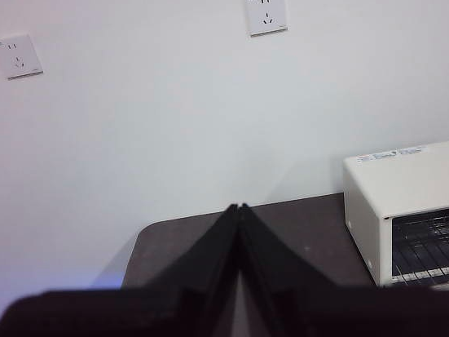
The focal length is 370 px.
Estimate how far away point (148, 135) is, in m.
0.94
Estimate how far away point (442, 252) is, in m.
0.72
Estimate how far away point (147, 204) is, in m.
1.02
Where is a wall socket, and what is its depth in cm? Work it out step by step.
Location: (266, 6)
Edge pixels: (247, 14), (285, 9)
Size in the image = √((285 - 247)² + (14 - 9)²) = 38 px
True size ≈ 8.7 cm
Distance = focal length × true size / size in the image = 370 × 8.7 / 38 = 84.7 cm
